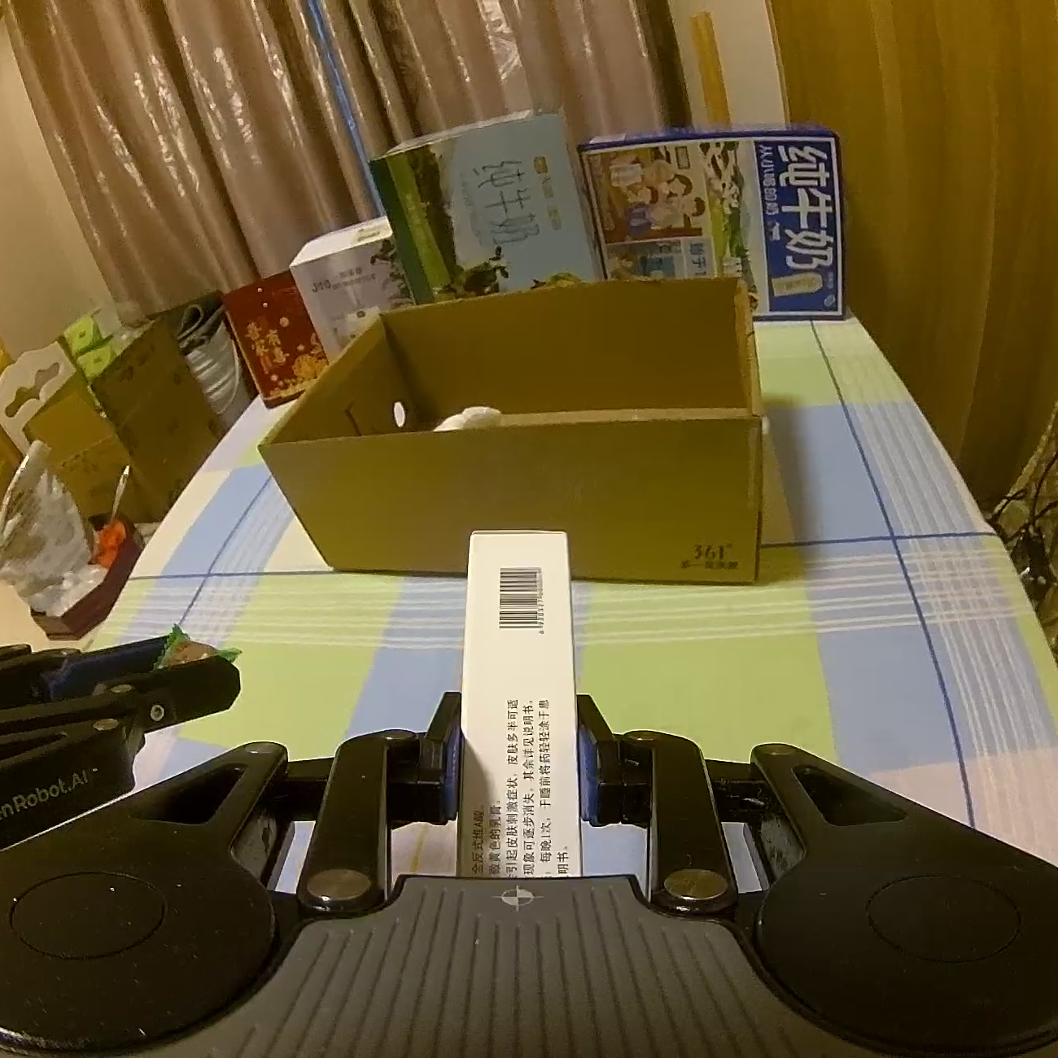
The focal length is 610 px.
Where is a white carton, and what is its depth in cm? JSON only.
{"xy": [519, 802], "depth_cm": 11.1}
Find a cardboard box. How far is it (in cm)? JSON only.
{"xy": [628, 439], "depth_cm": 31.7}
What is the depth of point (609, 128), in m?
1.21
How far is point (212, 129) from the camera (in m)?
1.18
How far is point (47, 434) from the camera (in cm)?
102.6
